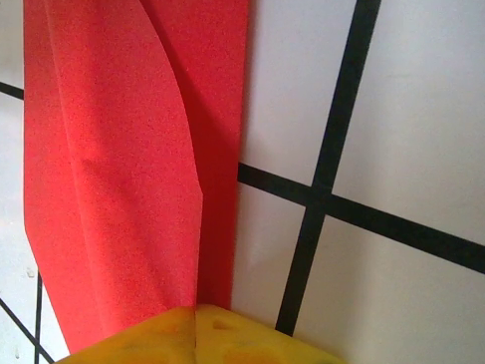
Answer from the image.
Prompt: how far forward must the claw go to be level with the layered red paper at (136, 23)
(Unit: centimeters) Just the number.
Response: 3.2

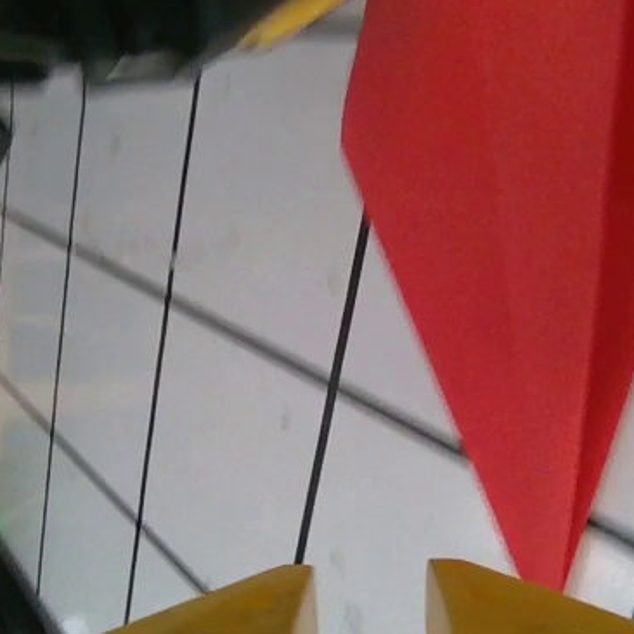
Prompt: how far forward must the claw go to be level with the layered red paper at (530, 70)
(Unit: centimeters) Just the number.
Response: 9.3

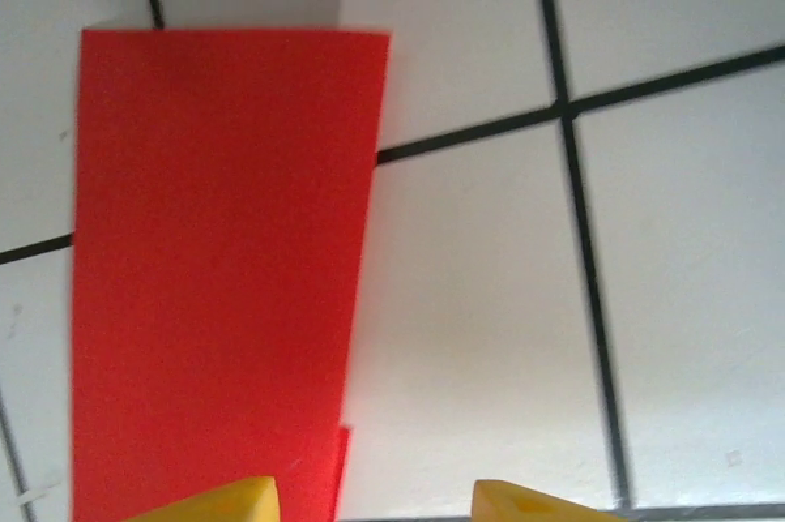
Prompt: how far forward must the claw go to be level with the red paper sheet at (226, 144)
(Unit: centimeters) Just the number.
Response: 8.0

